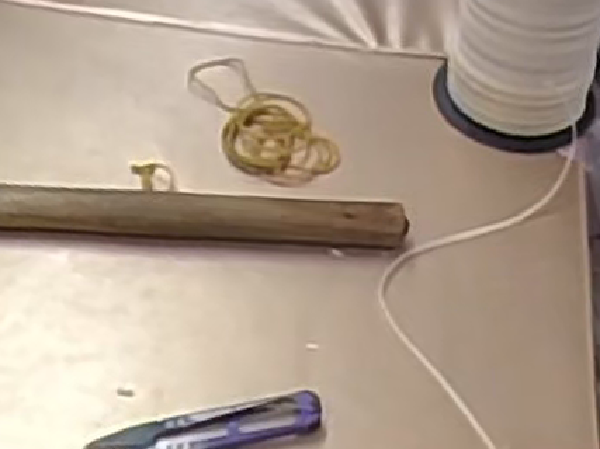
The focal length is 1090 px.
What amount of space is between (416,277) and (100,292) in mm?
159

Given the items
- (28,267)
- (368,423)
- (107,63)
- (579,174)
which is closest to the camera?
(368,423)

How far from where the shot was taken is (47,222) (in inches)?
21.60

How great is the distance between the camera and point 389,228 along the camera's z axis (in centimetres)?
56.0

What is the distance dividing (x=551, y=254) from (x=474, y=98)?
106 mm

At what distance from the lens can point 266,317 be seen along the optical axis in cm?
53.5

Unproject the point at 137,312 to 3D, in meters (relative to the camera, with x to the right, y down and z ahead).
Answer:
(-0.078, 0.042, 0.531)

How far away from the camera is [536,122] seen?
62.4 cm

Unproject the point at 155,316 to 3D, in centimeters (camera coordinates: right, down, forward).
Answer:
(-7.0, 4.4, 53.0)

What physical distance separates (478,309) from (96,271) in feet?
0.631

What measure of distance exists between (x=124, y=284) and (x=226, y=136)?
0.386ft

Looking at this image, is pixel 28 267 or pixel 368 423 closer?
pixel 368 423

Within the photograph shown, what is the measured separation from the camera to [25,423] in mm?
479

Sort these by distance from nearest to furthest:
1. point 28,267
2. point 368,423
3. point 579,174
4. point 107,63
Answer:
point 368,423
point 28,267
point 579,174
point 107,63

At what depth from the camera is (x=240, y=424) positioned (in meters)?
0.483

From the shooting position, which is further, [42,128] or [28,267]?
[42,128]

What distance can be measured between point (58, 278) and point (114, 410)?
84 mm

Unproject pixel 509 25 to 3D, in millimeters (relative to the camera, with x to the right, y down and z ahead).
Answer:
(112, -107, 577)

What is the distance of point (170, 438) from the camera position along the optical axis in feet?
1.560

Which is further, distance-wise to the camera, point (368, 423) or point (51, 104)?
point (51, 104)

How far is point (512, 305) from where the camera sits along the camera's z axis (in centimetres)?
55.7

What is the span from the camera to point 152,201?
21.94 inches

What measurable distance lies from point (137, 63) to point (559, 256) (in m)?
0.281
